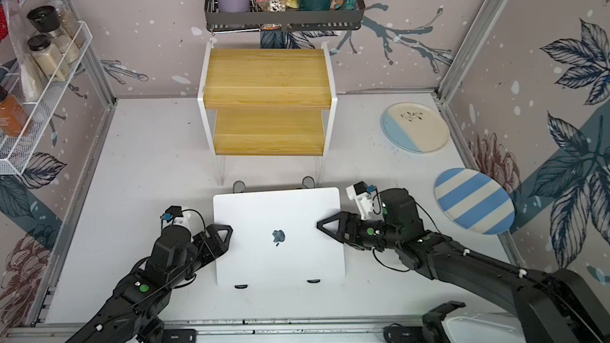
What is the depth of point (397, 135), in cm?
111.9
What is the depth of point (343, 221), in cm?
76.9
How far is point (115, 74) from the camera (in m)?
1.21
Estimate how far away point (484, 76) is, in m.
1.07
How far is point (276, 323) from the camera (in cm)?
79.3
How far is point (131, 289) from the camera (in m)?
0.61
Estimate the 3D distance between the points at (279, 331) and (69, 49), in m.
0.81
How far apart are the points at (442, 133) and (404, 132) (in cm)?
12.2
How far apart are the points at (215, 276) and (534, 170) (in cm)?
82.4
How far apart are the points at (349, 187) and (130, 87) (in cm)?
84.2
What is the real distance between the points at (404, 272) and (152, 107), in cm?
91.5
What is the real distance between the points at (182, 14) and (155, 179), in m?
0.49
